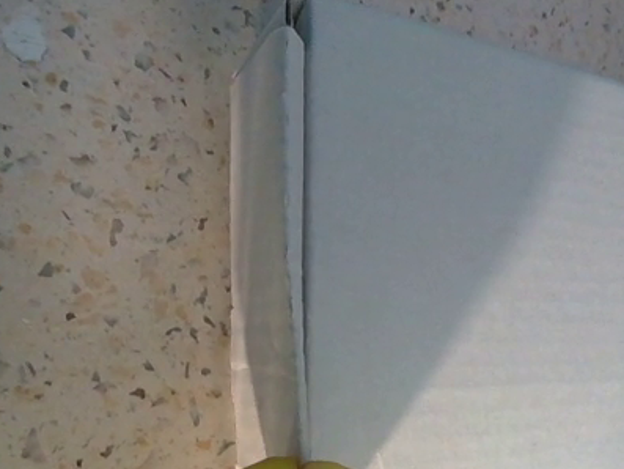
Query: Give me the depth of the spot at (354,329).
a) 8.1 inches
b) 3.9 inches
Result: b
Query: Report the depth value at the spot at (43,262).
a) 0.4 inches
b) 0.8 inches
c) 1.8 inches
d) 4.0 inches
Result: d
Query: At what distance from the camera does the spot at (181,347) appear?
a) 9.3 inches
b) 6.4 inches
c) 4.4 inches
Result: c
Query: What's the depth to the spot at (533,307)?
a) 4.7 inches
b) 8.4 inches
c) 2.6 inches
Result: a
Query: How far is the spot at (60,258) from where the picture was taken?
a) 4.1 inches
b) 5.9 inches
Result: a
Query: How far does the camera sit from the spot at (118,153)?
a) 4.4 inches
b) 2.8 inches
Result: a
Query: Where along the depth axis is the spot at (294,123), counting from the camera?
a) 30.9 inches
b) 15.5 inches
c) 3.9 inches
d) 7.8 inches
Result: c
